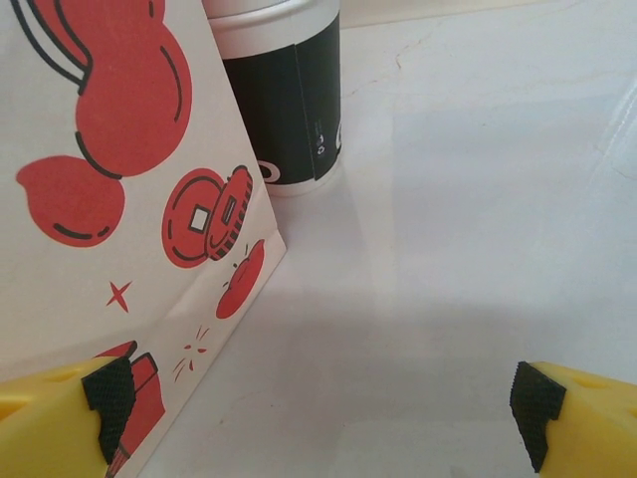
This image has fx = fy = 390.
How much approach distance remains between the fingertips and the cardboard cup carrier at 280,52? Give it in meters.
about 0.116 meters

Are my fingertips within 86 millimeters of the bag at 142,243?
yep

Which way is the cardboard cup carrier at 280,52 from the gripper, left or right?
left

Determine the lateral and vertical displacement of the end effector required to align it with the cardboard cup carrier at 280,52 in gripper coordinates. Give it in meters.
left by 0.018 meters, then up by 0.069 meters

